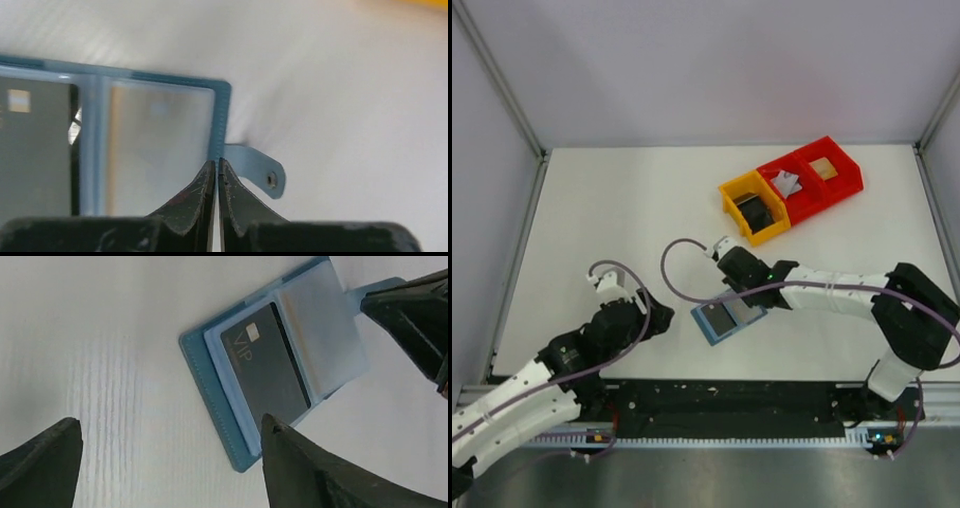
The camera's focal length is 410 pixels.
Please report the distance between the fingertips and the dark card at (271, 362). Tell me briefly. Answer: The gap between the jaw tips and the dark card at (271, 362) is about 0.153 metres.
